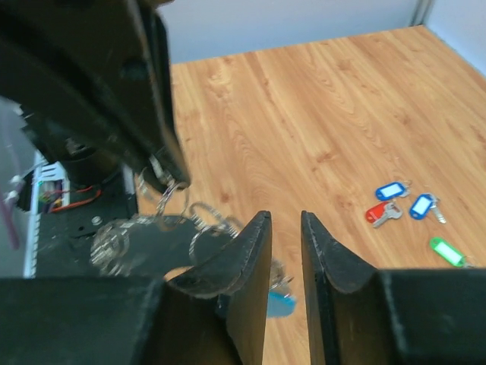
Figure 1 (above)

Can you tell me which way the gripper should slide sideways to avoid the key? Left.
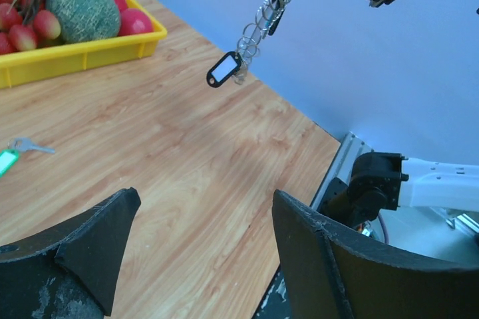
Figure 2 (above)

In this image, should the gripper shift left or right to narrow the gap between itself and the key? Left.
